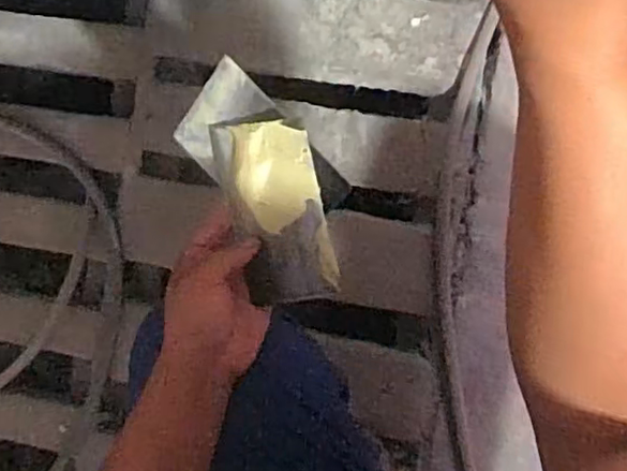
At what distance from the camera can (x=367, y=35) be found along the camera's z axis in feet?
2.716

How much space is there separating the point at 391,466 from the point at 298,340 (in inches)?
14.03

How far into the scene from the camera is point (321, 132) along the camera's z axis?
2.750 ft

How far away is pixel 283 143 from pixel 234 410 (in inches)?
8.27

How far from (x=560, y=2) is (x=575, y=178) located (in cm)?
7.3

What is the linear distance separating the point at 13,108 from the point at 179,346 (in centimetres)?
58.6

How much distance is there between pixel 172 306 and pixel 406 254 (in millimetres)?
428

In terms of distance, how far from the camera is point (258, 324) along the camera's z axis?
1.660 feet

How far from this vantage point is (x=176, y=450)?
0.460m

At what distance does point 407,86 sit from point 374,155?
0.313 ft

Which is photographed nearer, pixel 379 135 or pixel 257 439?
pixel 257 439

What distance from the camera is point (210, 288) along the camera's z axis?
470 mm

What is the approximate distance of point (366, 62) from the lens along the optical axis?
0.834 meters

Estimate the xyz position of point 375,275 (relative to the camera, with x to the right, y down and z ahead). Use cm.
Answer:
(7.8, 5.0, 84.8)

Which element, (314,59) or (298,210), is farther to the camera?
(314,59)

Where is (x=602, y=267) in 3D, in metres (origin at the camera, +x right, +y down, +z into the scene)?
(0.117, 0.013, 0.278)

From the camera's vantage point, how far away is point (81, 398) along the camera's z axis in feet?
2.900

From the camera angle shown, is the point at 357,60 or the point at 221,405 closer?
the point at 221,405

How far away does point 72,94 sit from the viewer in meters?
0.888

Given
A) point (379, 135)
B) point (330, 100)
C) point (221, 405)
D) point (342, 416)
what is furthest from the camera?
point (330, 100)

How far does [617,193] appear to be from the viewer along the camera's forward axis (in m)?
0.268

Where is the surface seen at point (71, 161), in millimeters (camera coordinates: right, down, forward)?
(-322, -98, 878)

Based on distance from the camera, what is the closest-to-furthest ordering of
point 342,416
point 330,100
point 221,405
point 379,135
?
1. point 221,405
2. point 342,416
3. point 379,135
4. point 330,100
